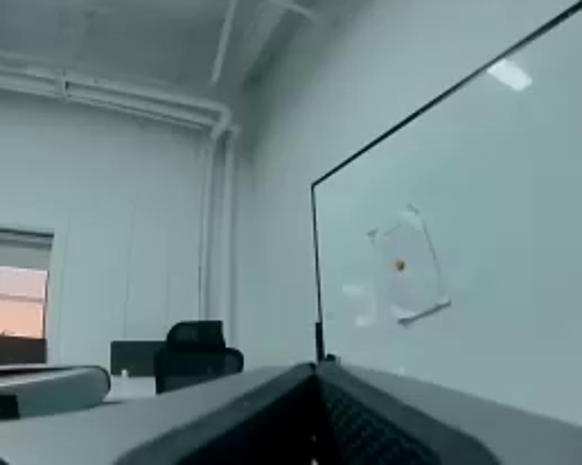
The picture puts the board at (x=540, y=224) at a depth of 0.58 meters.
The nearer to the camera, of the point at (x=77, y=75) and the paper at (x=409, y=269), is the paper at (x=409, y=269).
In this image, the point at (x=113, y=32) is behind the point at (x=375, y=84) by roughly 1.13 meters.
